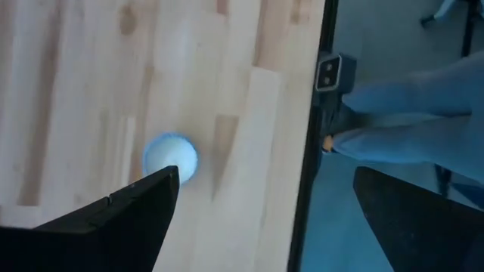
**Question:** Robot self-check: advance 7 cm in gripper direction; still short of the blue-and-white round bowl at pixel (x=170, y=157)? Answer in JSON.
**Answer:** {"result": true}

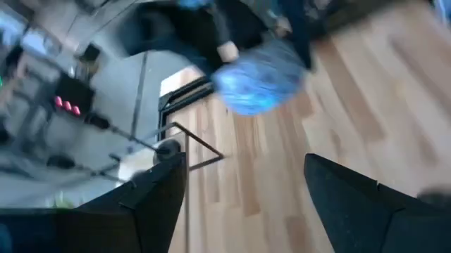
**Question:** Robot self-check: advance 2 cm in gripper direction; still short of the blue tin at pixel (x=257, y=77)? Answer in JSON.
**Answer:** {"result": true}

